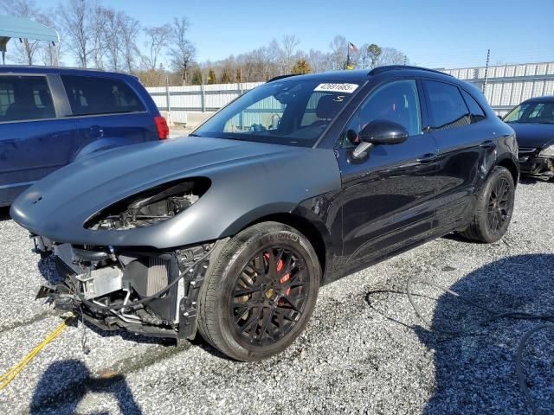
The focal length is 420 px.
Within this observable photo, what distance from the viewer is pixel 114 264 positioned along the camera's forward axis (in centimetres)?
225

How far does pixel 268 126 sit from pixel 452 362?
1986 mm

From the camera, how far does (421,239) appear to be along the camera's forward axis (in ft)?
11.4

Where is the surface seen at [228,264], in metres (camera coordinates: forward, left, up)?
(2.20, 0.25, -0.30)

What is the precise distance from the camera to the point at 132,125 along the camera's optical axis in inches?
215

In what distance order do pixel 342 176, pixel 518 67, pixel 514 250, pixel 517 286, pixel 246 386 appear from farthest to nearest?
pixel 518 67 → pixel 514 250 → pixel 517 286 → pixel 342 176 → pixel 246 386

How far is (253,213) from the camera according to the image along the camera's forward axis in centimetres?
226

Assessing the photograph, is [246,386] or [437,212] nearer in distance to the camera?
[246,386]

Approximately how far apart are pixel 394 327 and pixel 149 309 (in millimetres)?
1599

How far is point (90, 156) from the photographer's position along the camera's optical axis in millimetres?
3148

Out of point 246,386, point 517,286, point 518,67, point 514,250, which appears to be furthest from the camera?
point 518,67

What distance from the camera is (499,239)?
4551mm

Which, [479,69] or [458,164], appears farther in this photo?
[479,69]

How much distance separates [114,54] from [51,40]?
3059 centimetres

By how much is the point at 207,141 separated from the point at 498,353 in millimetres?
2360

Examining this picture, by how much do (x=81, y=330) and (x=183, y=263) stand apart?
1201 mm

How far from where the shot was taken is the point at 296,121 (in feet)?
10.1

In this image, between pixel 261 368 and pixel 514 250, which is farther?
pixel 514 250

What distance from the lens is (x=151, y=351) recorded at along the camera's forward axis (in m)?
2.59

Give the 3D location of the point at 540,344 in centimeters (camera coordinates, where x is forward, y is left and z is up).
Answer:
(262, -163, -85)

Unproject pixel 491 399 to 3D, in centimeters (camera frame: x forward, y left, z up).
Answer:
(216, -109, -98)

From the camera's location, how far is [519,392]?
7.27 feet

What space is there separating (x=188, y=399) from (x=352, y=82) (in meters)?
2.36
